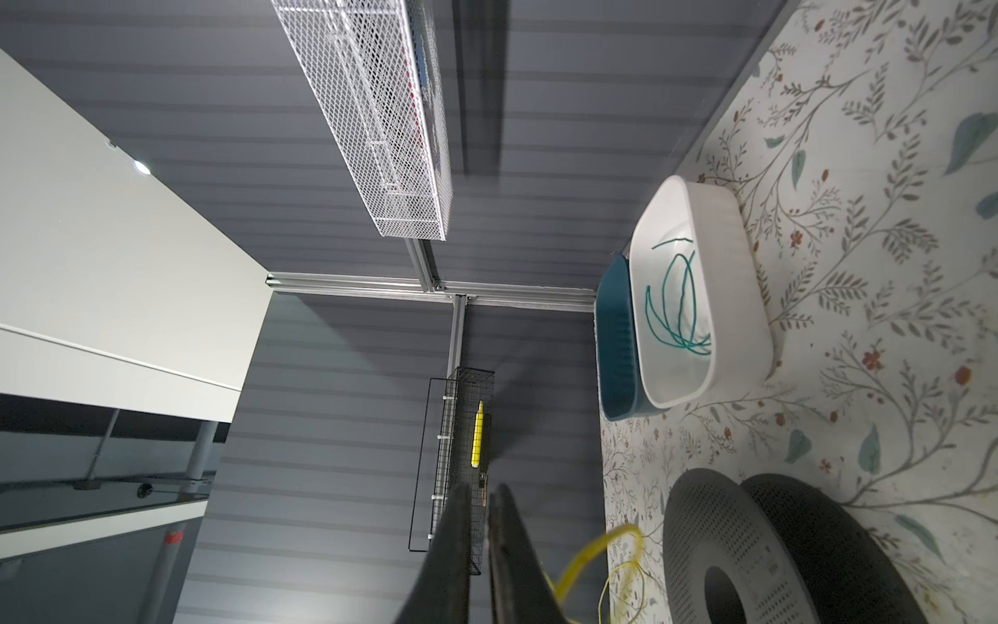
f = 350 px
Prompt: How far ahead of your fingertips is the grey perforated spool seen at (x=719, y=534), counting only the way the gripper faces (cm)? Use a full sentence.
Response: The remaining forward travel before the fingers are even with the grey perforated spool seen at (x=719, y=534) is 11.7 cm.

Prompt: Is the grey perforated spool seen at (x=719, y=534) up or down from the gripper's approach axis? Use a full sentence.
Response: To aim directly at the grey perforated spool seen at (x=719, y=534), the end effector must shift, in its own frame, down.

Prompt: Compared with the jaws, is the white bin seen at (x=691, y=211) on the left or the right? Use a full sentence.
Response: Aligning the TCP with the white bin seen at (x=691, y=211) requires a shift to the right.

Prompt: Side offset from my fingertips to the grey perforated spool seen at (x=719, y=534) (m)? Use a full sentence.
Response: Seen from the wrist camera, the grey perforated spool seen at (x=719, y=534) is offset from the fingertips by 0.202 m right.

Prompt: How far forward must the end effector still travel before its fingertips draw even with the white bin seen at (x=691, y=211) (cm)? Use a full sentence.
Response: The forward offset of the white bin seen at (x=691, y=211) from the gripper's fingertips along the gripper's axis is 30.3 cm.

